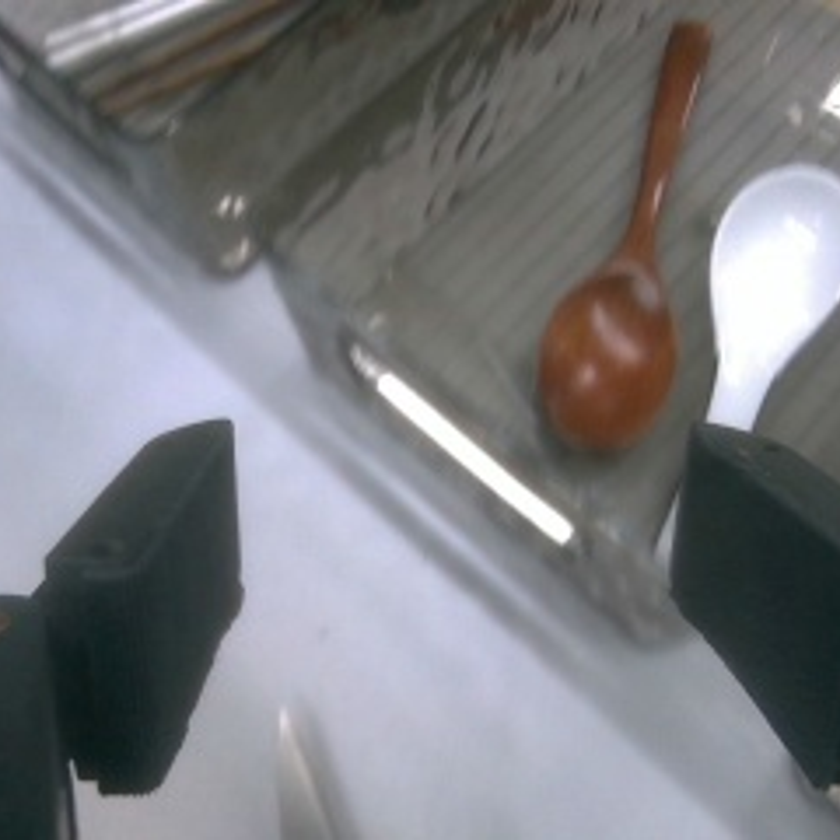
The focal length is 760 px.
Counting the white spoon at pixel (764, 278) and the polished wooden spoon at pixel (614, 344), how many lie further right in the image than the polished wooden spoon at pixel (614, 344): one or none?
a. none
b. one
b
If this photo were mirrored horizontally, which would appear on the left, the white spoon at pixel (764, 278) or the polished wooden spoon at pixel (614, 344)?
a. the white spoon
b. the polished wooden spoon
a
